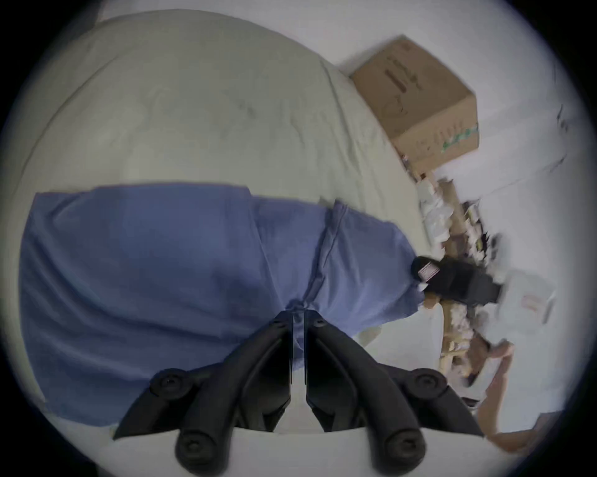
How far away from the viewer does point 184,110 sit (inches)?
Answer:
4.9
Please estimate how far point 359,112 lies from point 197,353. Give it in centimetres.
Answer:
68.9
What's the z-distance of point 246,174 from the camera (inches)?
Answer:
6.1
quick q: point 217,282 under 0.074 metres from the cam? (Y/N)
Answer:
N
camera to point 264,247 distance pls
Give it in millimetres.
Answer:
143
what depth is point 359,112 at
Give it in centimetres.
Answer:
47.3
